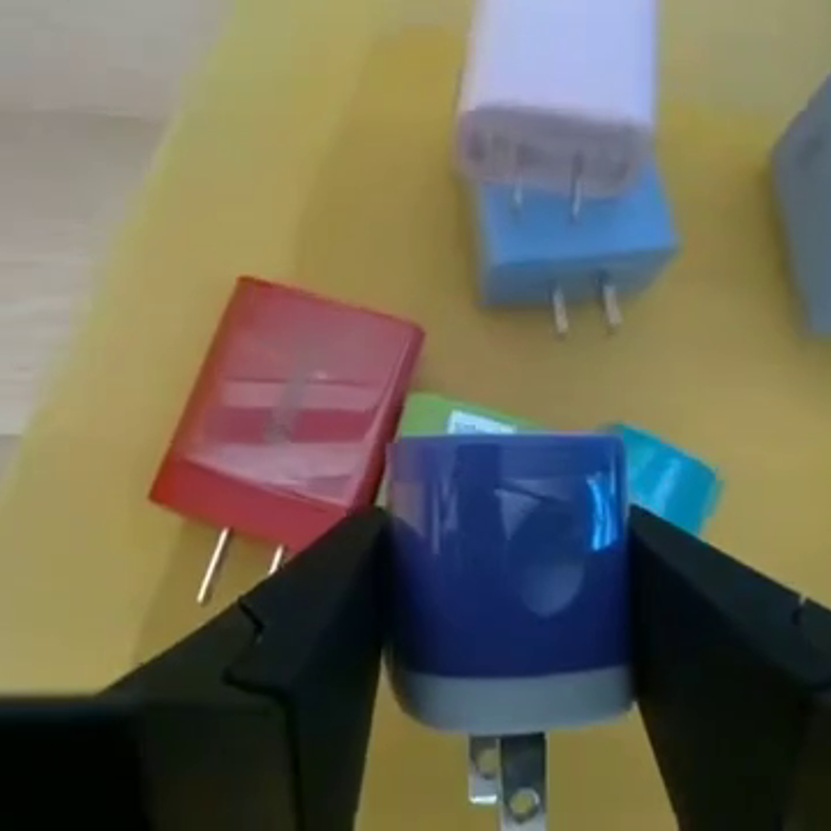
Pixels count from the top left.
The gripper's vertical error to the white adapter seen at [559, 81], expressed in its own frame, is 66 millimetres up.
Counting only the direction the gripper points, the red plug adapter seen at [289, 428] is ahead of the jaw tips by 51 millimetres.
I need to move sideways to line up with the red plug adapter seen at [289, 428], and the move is 42 millimetres left.
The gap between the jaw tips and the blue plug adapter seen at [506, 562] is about 25 millimetres.
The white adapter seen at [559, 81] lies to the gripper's right.
